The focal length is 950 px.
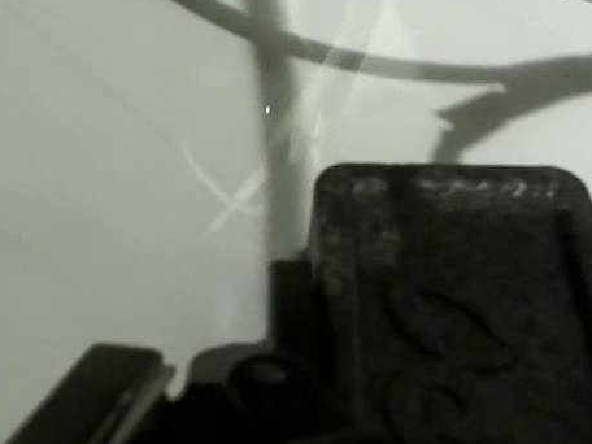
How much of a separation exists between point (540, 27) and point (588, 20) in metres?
0.02

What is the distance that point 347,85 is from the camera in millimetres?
239

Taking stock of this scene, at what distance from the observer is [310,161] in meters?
0.22

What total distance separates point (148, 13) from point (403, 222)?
113 millimetres

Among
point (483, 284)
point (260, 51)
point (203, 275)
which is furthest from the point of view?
point (260, 51)

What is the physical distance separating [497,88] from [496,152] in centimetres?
2.6

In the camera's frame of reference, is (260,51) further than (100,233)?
Yes

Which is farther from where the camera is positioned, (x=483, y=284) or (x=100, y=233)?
(x=100, y=233)

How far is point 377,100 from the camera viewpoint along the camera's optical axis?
0.24 meters

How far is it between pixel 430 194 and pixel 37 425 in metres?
0.08

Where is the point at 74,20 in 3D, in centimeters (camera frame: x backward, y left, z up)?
(-23.2, 5.4, 4.9)

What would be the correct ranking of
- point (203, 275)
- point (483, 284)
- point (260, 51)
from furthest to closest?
1. point (260, 51)
2. point (203, 275)
3. point (483, 284)

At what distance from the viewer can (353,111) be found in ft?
0.76

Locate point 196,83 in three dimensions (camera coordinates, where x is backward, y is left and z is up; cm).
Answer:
(-22.6, 2.4, 3.3)

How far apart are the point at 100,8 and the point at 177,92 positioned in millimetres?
35

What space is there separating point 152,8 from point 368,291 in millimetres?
124

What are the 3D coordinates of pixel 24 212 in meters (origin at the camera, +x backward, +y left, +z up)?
(-0.188, 0.054, 0.002)

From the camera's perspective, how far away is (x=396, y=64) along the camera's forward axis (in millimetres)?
250

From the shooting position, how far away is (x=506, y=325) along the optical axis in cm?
14.5

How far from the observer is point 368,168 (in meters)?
0.17

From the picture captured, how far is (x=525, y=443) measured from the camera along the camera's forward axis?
13.4cm

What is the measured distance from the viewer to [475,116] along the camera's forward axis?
0.24m
